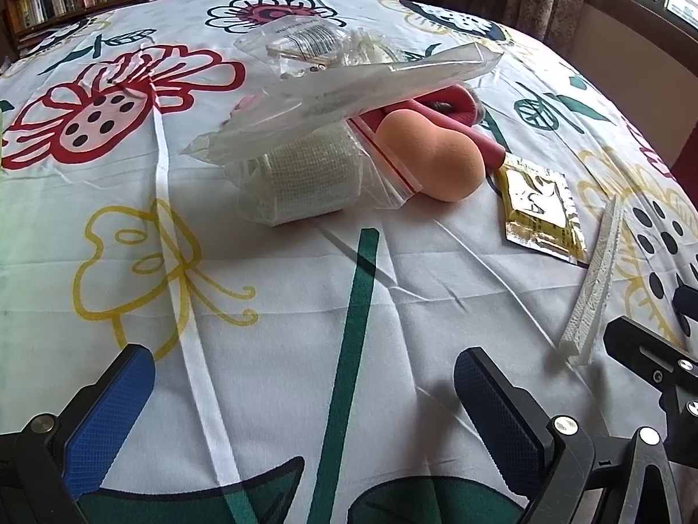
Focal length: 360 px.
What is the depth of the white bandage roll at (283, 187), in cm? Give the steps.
Physical span ~ 5.0 cm
Edge pixels: (239, 205), (360, 158)
Span in the image = sqrt((360 - 239)**2 + (205 - 158)**2) = 130 px
Distance = focal length * physical span / span in the image = 360 * 5.0 / 130 = 13.8 cm
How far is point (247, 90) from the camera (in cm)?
21.4
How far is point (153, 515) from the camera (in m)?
0.077
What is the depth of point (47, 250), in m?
0.133
